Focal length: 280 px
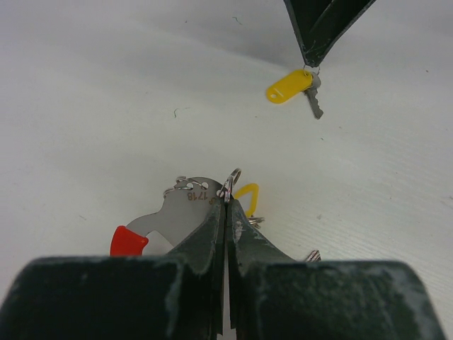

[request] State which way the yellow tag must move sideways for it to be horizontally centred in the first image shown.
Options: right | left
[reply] left
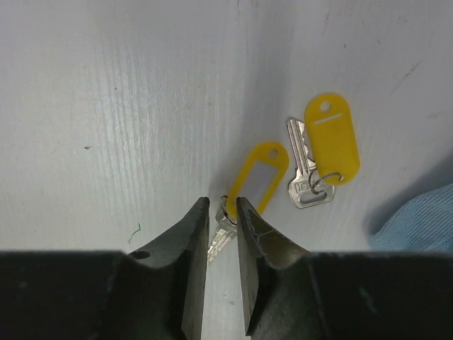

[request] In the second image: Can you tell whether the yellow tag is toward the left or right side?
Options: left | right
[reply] right
